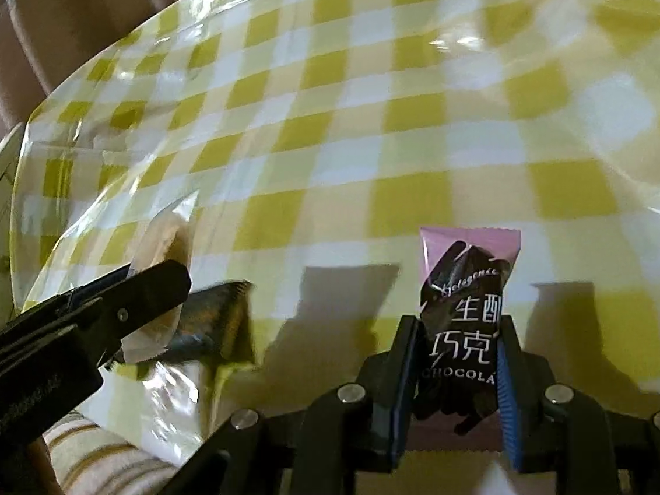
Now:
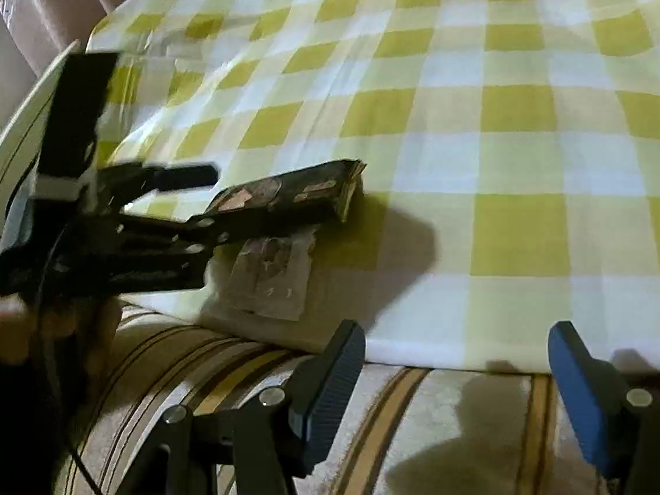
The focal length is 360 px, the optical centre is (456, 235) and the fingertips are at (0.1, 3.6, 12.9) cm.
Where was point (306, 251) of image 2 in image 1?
[199, 383]
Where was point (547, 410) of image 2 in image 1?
out of view
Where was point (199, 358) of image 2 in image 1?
[133, 479]
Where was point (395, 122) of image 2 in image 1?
[282, 233]
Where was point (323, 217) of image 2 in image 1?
[204, 351]
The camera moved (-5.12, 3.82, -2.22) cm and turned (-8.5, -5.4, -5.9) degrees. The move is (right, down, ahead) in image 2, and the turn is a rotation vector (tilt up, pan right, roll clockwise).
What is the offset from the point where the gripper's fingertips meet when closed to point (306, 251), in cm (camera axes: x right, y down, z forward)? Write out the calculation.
Match in image 1: (199, 383)
Lens distortion: too large to triangulate
Estimated depth ≈ 20.9 cm
Right of the camera ≈ -9.3 cm
Down from the camera ≈ 1.0 cm
Offset = (right, down, depth) - fingertips = (-9.3, 1.0, 20.9) - (0.1, 3.6, 12.9) = (-9.4, -2.6, 8.0) cm
Between the fingers? no
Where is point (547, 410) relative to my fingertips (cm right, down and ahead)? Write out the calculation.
Match in image 1: out of view, so can't triangulate
Estimated depth ≈ 15.0 cm
Right of the camera ≈ 4.2 cm
Down from the camera ≈ 8.1 cm
Offset = (right, down, depth) - fingertips = (4.2, 8.1, 15.0) - (0.1, 3.6, 12.9) = (4.1, 4.5, 2.1) cm
Between the fingers? no
